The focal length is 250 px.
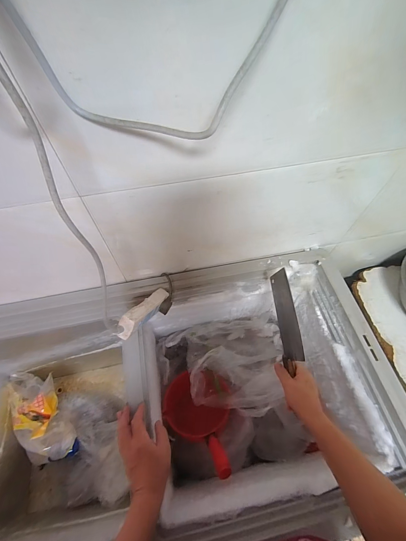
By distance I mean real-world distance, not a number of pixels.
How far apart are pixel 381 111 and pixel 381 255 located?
0.657 metres

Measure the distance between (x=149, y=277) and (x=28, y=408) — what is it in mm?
557

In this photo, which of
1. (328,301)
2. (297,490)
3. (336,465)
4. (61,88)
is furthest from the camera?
(328,301)

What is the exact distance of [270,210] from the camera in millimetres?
570

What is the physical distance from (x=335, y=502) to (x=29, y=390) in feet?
2.897

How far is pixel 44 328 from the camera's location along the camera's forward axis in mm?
995

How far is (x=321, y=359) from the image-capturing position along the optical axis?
28.32 inches

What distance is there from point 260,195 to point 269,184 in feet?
0.102

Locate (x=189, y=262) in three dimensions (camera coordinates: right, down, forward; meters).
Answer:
(-0.035, -0.020, 0.645)

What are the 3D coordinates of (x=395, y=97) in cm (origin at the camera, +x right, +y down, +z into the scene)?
(28.9, -25.9, 38.1)

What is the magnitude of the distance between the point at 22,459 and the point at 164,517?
2.335ft

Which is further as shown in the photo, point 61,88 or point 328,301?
point 328,301

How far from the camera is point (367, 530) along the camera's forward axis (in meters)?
0.365

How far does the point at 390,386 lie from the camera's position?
542 millimetres

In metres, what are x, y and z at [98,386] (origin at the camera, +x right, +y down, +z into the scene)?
(-0.450, 0.498, 1.087)

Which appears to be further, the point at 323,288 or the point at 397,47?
the point at 323,288

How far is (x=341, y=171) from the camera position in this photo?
0.486 meters

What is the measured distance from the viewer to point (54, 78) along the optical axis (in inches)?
10.32

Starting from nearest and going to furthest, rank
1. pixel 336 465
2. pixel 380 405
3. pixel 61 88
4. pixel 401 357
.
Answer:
pixel 61 88, pixel 336 465, pixel 380 405, pixel 401 357

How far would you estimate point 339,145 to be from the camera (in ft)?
1.430

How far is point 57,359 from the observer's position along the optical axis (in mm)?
892

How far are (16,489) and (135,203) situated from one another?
3.336ft
